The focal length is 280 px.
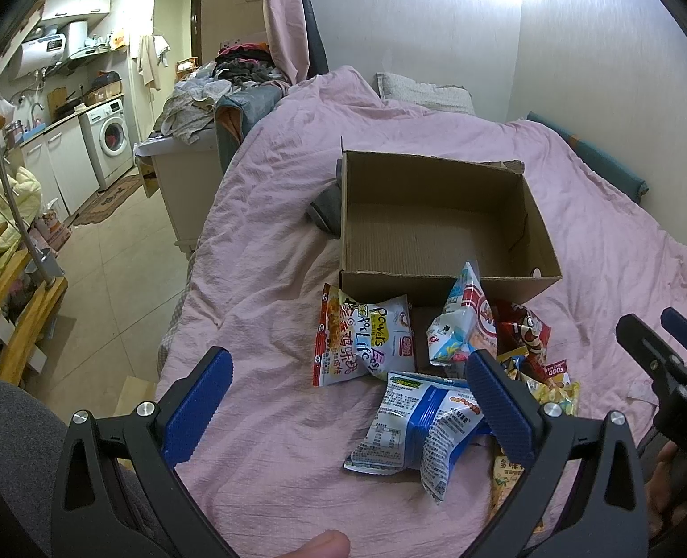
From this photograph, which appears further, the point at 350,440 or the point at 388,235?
the point at 388,235

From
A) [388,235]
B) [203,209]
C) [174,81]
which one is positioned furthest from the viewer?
[174,81]

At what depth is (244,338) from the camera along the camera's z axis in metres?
0.282

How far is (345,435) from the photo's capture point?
0.728 ft

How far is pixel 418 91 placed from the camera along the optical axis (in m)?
1.314

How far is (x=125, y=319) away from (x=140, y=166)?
60.7 cm

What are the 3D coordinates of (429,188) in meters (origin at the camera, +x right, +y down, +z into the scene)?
(0.130, -0.136, 0.386)

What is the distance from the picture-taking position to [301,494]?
171 millimetres

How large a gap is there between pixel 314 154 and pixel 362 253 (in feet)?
1.073

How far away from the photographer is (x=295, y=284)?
0.358 metres

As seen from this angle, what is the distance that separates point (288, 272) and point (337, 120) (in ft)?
2.205

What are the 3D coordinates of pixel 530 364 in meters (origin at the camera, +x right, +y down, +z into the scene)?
(0.205, 0.096, 0.242)

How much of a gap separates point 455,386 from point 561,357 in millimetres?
219

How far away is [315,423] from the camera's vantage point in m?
0.232

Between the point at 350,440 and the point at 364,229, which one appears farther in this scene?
the point at 364,229

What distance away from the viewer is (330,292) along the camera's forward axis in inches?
11.13

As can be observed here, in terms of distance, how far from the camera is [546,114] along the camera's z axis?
1.090 metres

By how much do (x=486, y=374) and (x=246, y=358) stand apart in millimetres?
246

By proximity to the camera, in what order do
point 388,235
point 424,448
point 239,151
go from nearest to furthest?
point 424,448 < point 388,235 < point 239,151

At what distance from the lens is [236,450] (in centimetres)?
19.7

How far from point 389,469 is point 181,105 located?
39.02 inches

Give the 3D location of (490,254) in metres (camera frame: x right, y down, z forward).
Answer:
(0.230, -0.038, 0.386)

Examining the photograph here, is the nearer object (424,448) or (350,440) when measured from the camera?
(424,448)
